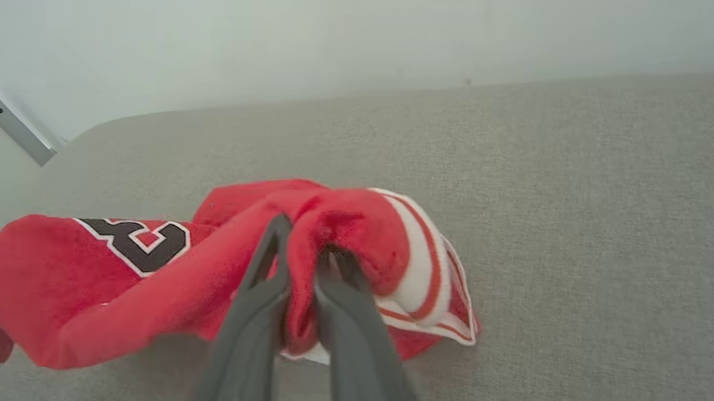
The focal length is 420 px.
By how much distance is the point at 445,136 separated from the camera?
35.9cm

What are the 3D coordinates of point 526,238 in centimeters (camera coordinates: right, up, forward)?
(10.3, -2.3, 26.8)

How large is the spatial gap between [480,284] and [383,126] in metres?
0.190

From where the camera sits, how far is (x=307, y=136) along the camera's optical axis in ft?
1.366

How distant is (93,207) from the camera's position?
427 millimetres

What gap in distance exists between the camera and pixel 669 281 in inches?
9.11

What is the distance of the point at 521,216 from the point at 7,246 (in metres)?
0.314

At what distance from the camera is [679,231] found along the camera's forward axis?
0.816ft

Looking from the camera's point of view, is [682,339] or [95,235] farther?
[95,235]

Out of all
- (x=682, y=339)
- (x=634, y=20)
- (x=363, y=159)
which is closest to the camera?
(x=682, y=339)

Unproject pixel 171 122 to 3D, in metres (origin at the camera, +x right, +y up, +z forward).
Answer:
(-0.246, 0.103, 0.532)

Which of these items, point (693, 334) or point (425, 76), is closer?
point (693, 334)

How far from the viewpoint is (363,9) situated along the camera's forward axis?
20.97 inches

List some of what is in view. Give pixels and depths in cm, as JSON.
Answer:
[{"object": "thin strip", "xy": [16, 126], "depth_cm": 85.4}]

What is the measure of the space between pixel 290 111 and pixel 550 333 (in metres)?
0.340

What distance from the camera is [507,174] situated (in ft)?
1.014

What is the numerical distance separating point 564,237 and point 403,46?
38.0cm

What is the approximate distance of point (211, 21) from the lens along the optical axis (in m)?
0.605
